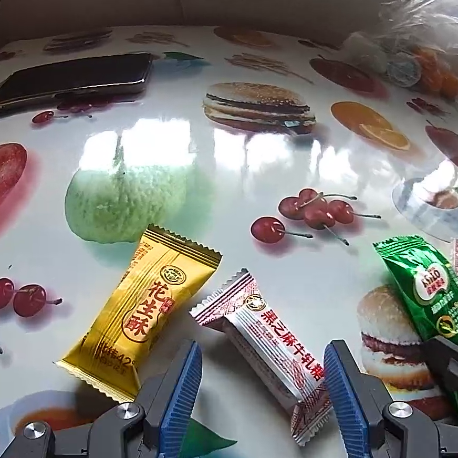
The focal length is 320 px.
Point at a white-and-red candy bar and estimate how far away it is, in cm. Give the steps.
Position in the image: (237, 311)
Edge pixels: (217, 290), (325, 420)
Size in the image = √((325 − 217)² + (420 − 290)²) = 169 px
Actual size ≈ 7.2 cm
Distance = focal length × actual size / size in the image = 320 × 7.2 / 169 = 13.6 cm
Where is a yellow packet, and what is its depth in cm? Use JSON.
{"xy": [167, 270], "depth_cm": 13.5}
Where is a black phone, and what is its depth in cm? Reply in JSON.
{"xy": [120, 73], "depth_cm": 22.6}
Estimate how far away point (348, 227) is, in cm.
19.0
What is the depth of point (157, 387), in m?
0.088
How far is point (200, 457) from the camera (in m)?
0.112
